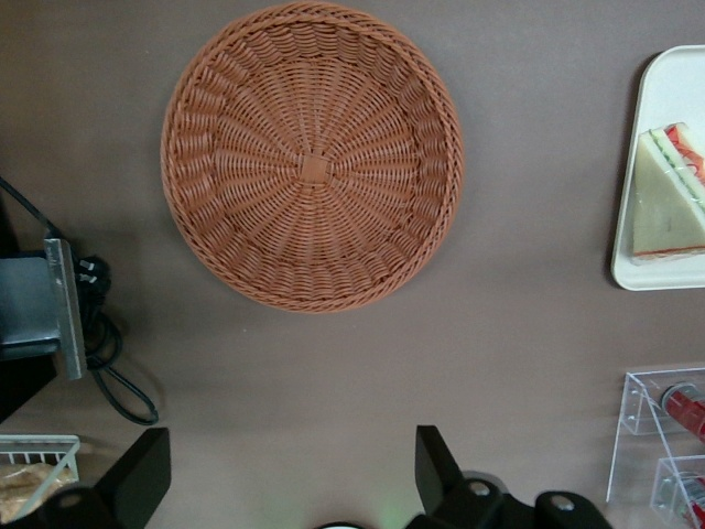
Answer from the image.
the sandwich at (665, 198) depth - 439 millimetres.
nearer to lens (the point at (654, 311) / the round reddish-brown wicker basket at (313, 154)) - The round reddish-brown wicker basket at (313, 154).
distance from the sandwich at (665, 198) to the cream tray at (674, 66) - 138 millimetres.
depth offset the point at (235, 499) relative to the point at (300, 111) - 174 millimetres.
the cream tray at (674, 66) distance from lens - 443 millimetres.
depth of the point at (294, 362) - 542 millimetres.
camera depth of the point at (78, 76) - 431 millimetres.
